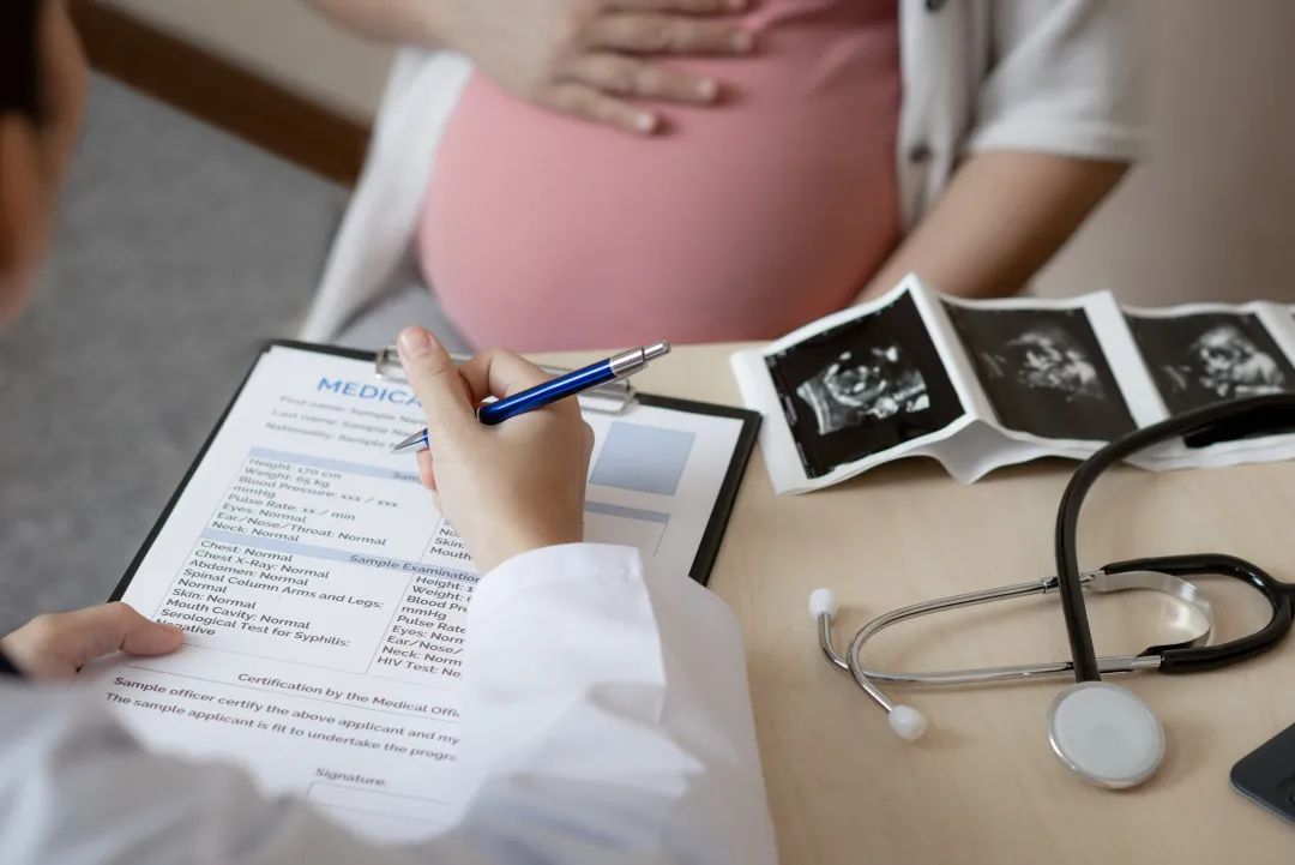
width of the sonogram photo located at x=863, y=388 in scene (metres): 0.07
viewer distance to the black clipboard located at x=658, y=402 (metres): 0.78
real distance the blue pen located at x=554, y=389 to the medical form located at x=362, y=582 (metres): 0.10
